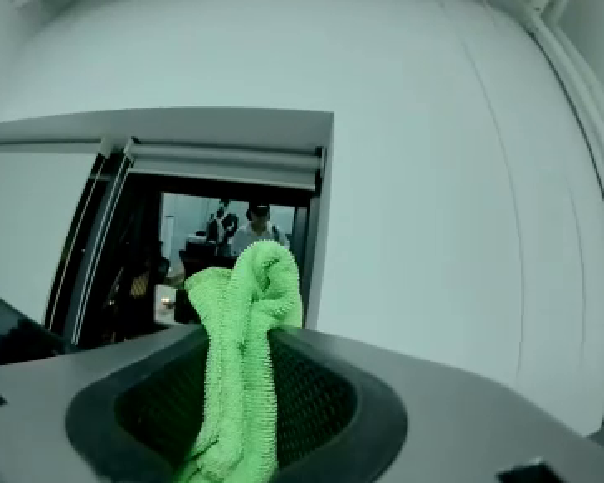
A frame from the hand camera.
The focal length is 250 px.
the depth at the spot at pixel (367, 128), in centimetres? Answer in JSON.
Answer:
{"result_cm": 61.2}
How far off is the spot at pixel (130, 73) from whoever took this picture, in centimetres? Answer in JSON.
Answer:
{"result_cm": 63.6}
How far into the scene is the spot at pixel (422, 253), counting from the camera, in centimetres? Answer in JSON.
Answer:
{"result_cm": 54.2}
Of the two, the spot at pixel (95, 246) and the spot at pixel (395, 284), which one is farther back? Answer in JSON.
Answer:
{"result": "spot at pixel (95, 246)"}
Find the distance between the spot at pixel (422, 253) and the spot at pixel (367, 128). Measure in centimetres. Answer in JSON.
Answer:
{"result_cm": 33.1}
